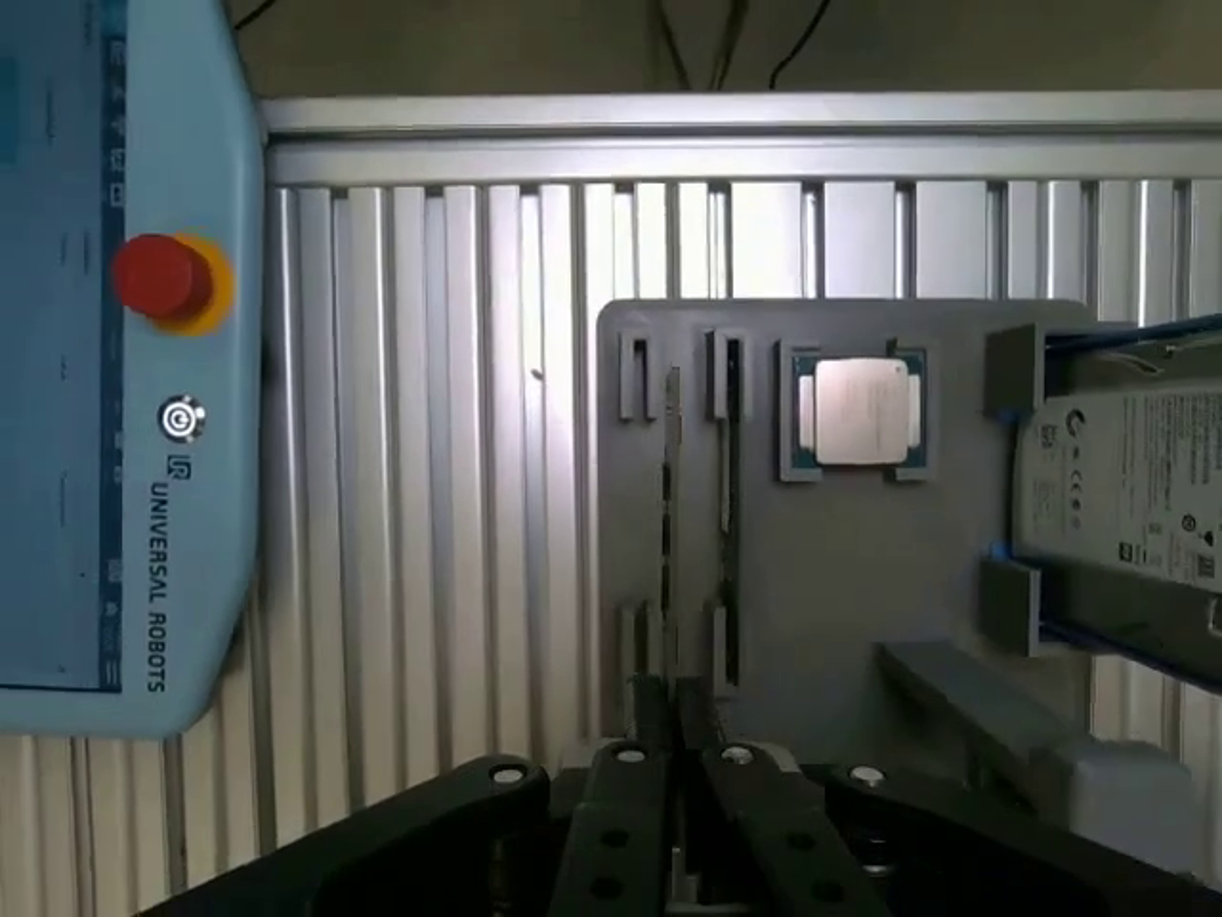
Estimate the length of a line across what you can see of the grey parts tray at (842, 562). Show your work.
Real size ≈ 17.0 cm
Edge pixels: (600, 530), (1005, 530)
Size in the image = 1005 − 600 = 405 px
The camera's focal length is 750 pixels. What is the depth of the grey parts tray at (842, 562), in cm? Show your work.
Distance from the camera = focal length × real size ÷ size in the image = 750 × 17.0 ÷ 405 = 31.5 cm
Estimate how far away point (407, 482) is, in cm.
32.2
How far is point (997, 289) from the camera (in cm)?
32.2
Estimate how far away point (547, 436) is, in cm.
32.2
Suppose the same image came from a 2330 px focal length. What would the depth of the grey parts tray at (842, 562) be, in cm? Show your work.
Distance from the camera = focal length × real size ÷ size in the image = 2330 × 17.0 ÷ 405 = 97.8 cm
